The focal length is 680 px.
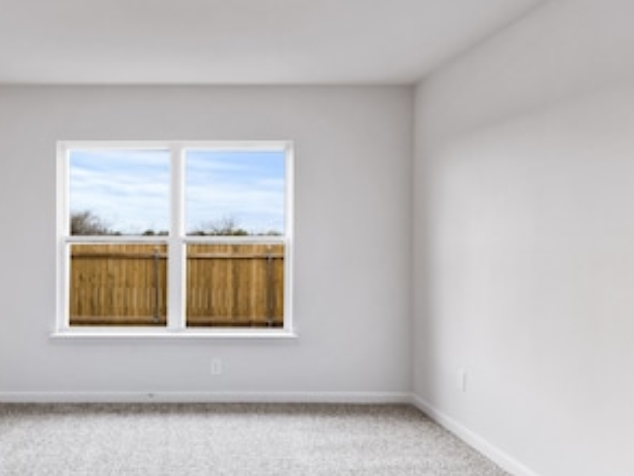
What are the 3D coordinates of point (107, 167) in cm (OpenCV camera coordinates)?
(-160, -54, 500)

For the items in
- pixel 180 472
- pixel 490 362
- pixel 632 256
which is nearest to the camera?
pixel 632 256

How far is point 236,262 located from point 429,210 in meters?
1.44

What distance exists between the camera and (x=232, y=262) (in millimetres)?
5202

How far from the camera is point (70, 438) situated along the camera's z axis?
395cm

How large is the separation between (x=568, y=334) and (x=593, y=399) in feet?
1.02

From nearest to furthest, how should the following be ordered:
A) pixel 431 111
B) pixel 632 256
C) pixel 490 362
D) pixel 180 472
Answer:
pixel 632 256, pixel 180 472, pixel 490 362, pixel 431 111

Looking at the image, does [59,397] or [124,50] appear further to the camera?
[59,397]

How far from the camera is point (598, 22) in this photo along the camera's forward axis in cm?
312

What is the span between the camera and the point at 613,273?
306 cm

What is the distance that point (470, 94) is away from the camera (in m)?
4.33

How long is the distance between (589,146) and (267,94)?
8.17 ft

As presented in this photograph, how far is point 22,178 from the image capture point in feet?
15.4

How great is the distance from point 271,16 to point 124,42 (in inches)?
35.4

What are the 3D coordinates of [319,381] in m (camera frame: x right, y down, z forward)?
(-0.02, 1.06, 5.17)

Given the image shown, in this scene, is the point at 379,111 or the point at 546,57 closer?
the point at 546,57

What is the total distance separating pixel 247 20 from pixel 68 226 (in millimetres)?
2337

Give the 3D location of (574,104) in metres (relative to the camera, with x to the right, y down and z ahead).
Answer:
(1.10, -0.59, 3.30)

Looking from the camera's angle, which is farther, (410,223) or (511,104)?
(410,223)

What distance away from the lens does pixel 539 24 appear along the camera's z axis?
3.56m

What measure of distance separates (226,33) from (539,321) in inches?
85.1

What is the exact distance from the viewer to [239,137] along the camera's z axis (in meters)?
5.03

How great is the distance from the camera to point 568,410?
3.38 metres
